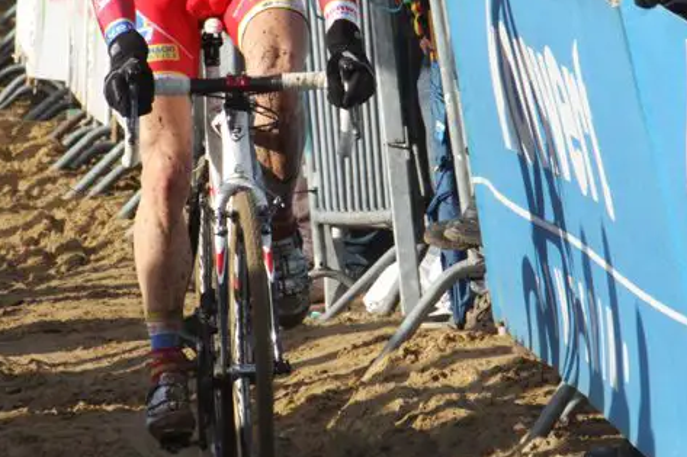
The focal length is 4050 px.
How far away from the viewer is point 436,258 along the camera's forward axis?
16.1 meters

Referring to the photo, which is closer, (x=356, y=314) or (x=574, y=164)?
(x=574, y=164)

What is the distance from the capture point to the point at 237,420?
1238 centimetres

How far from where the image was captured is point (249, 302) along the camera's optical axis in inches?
474

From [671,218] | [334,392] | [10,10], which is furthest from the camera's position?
[10,10]

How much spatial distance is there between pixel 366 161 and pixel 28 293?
121 inches

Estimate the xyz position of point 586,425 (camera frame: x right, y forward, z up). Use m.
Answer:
(0.78, 13.14, -0.64)

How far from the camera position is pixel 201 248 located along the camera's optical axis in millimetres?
13640

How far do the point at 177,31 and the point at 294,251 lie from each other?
0.92 metres

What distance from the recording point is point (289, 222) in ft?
44.1

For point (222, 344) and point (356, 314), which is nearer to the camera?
point (222, 344)

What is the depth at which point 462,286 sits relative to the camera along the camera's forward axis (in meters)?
15.6

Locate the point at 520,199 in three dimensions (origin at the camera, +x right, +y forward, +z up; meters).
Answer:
(0.59, 13.43, 0.10)

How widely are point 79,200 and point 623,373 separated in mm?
11228

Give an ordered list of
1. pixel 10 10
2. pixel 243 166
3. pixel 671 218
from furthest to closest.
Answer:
pixel 10 10
pixel 243 166
pixel 671 218

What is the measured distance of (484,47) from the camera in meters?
13.4

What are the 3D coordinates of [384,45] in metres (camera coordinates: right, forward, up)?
(0.16, 16.12, 0.73)

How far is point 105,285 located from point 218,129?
6.93 metres

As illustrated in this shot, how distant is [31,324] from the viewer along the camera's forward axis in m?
18.1

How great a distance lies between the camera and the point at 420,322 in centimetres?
1533

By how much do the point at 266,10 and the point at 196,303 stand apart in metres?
3.86

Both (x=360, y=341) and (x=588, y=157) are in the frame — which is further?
(x=360, y=341)

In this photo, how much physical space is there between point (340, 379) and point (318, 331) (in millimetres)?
1520
